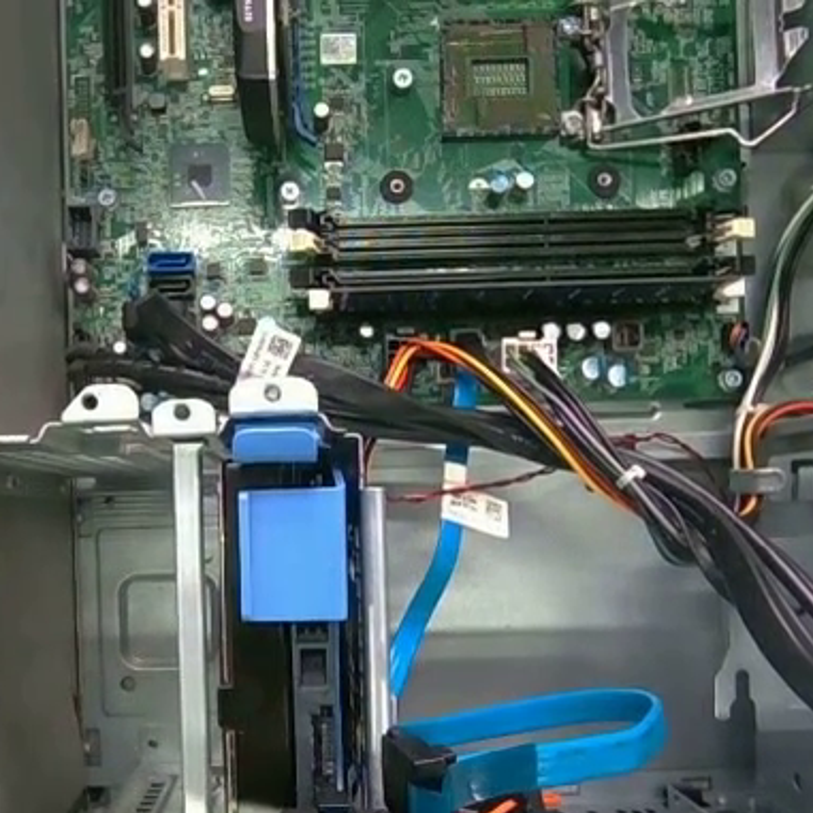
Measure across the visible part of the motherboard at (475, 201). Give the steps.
Actual size ≈ 24.5 cm
Edges: (67, 201), (741, 201)
Size in the image = 741 − 67 = 674 px
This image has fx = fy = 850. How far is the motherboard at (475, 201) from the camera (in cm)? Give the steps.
Depth = focal length × actual size / size in the image = 850 × 24.5 / 674 = 30.9 cm
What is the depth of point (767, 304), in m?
0.30
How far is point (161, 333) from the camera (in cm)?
26.0
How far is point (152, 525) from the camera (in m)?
0.32
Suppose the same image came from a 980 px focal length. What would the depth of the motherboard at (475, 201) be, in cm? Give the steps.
Depth = focal length × actual size / size in the image = 980 × 24.5 / 674 = 35.6 cm
